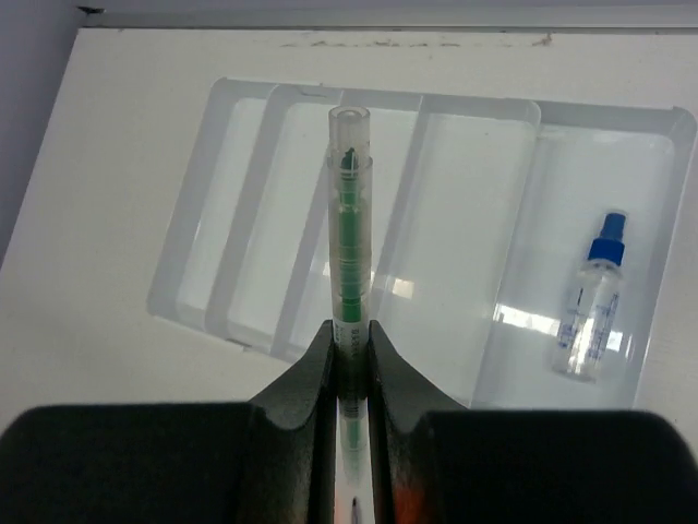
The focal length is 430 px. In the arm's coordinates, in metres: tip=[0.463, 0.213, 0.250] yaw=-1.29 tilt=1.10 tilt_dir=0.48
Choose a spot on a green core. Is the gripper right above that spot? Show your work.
Green core: at (349, 218)
Where the gripper would land: (455, 337)
Gap right in the image ≈ 0.022 m (as if seen from straight overhead; perspective puts the point's pixel left of the landing spot)
Gap up in the image ≈ 0.018 m
Image right, in the arm's axes = (cos(yaw), sin(yaw)) = (cos(-1.29), sin(-1.29)) = (0.277, -0.961)
Image up, in the arm's axes = (-sin(yaw), cos(yaw)) = (0.961, 0.277)
Move = gap right × image right + gap up × image up = 0.022 × (0.277, -0.961) + 0.018 × (0.961, 0.277) = (0.023, -0.016) m
Goal = tip + move = (0.463, 0.213) + (0.023, -0.016) = (0.486, 0.197) m
Length of the move = √(0.023² + (-0.016)²) = 0.028 m
Lined up (within 0.02 m)? 0.028 ≥ 0.02, so no
